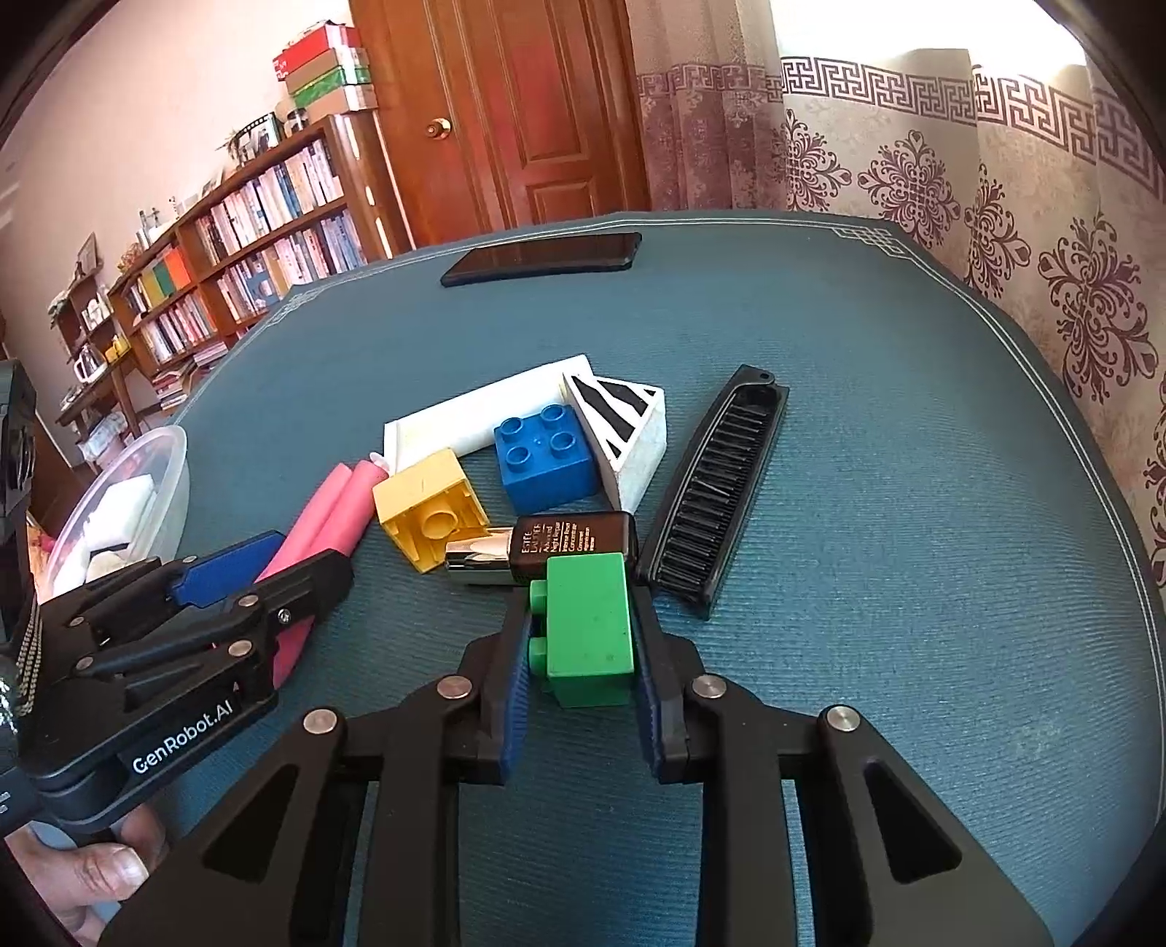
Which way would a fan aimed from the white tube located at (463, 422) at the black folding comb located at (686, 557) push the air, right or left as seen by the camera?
right

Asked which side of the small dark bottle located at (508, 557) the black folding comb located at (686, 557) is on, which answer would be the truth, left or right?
right

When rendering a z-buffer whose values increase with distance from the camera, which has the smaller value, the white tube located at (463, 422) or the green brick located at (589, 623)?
the green brick

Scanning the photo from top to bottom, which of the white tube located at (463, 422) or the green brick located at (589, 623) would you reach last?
the green brick

